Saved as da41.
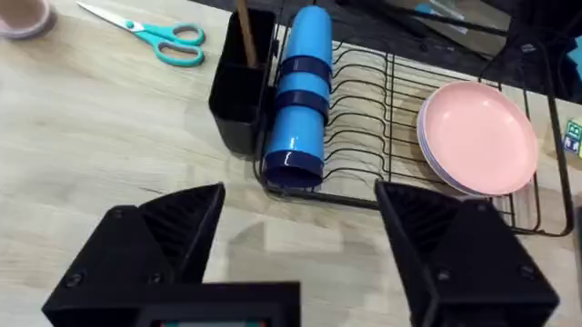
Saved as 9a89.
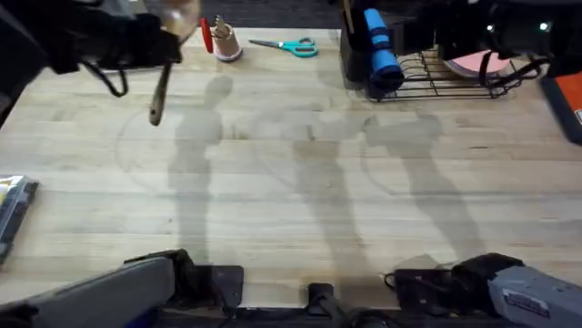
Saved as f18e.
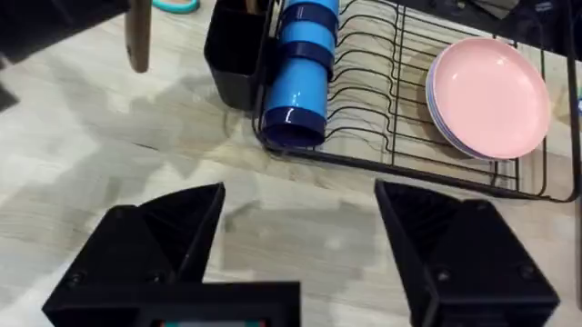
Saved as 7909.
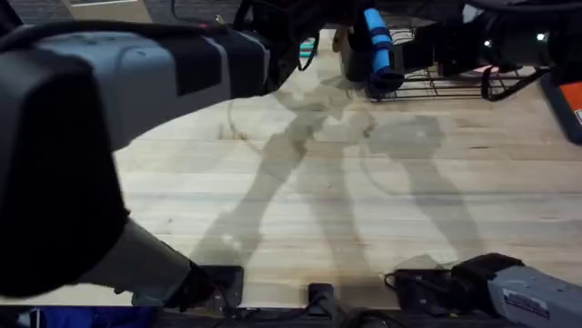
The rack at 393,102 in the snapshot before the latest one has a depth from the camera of 48.5 cm.
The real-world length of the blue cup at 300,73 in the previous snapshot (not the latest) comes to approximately 10.3 cm.
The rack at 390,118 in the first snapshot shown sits 52.3 cm from the camera.
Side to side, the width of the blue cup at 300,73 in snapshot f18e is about 6.6 cm.
